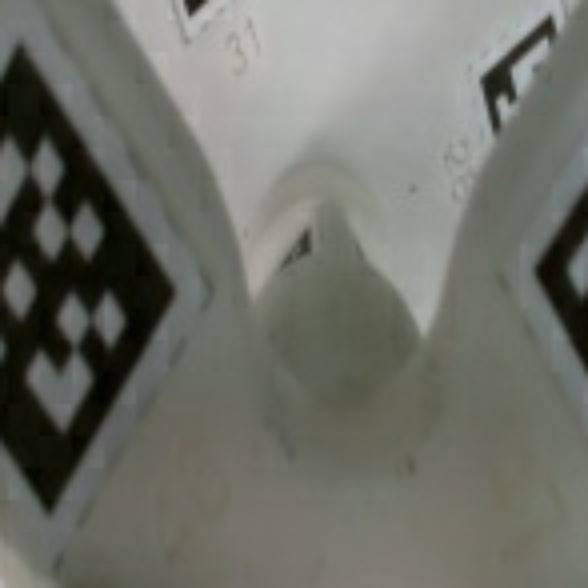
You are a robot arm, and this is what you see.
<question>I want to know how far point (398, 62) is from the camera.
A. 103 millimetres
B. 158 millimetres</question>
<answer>B</answer>
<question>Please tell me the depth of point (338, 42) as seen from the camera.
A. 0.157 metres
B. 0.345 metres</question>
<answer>A</answer>
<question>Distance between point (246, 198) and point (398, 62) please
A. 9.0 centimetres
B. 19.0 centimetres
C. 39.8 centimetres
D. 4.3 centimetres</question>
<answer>D</answer>
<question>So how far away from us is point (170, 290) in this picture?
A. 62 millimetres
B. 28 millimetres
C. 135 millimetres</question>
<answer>A</answer>
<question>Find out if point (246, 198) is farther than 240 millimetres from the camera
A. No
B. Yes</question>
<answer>A</answer>
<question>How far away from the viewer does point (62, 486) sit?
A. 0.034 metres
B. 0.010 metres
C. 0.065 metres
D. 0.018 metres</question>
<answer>C</answer>
